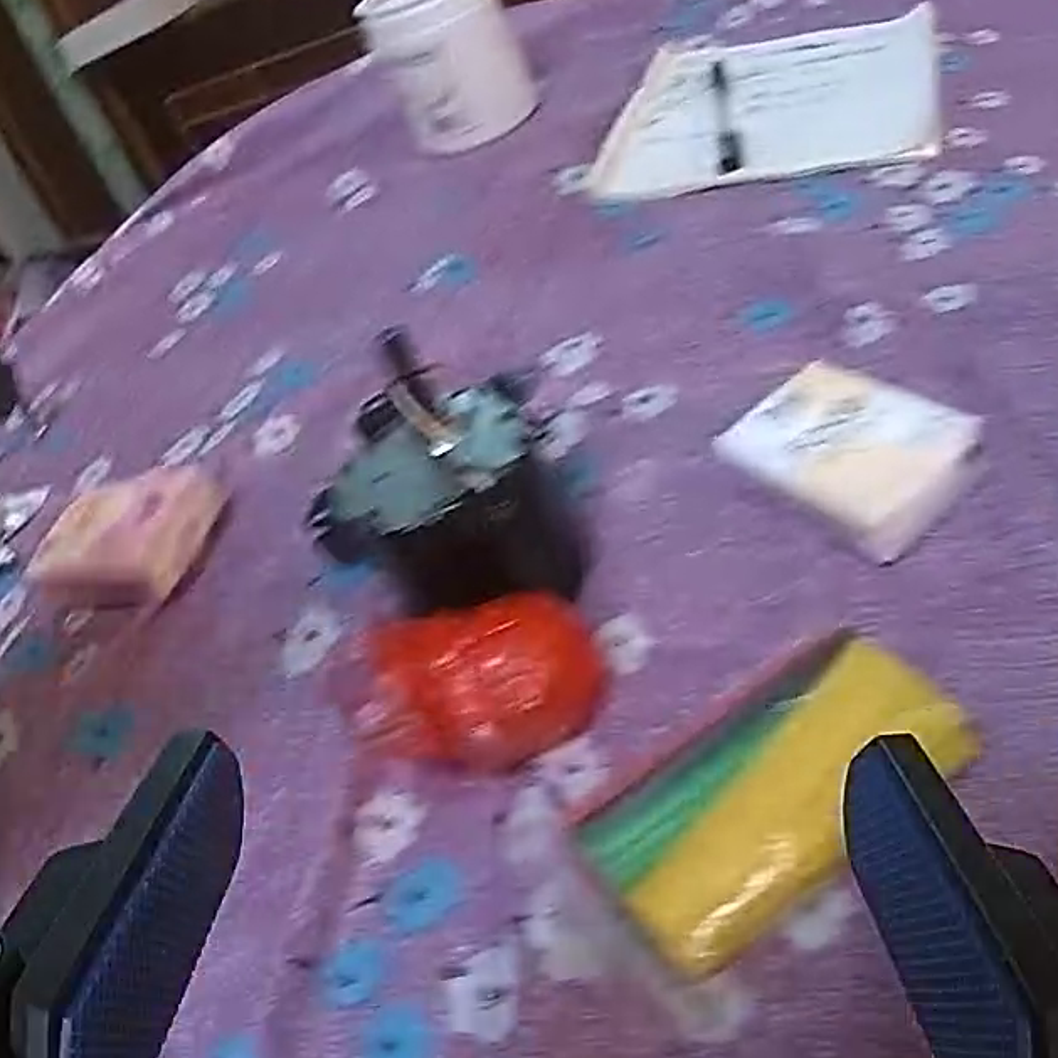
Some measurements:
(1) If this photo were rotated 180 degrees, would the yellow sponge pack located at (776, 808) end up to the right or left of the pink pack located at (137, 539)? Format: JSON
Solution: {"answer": "left"}
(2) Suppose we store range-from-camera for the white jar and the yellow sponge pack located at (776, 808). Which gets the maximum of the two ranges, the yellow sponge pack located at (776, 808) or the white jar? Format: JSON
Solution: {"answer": "the white jar"}
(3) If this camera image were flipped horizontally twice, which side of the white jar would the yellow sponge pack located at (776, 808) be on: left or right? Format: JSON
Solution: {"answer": "right"}
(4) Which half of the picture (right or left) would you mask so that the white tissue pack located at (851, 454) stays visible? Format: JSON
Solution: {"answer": "left"}
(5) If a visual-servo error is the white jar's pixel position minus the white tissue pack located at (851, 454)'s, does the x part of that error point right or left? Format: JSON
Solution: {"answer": "left"}
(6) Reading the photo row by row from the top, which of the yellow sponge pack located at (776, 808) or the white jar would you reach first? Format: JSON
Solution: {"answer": "the white jar"}
